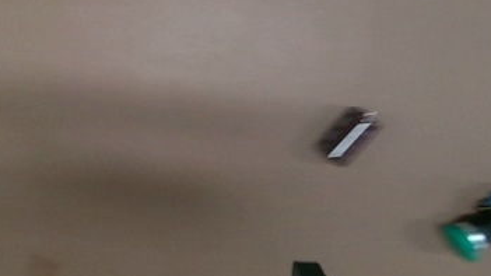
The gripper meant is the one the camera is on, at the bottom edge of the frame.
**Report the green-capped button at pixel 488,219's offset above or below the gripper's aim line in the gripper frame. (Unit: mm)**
Move the gripper 107 mm down.

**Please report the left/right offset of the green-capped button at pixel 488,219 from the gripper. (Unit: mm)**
Just about 300 mm right.

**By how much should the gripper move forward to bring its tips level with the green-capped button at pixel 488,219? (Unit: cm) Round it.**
That'd be 31 cm.

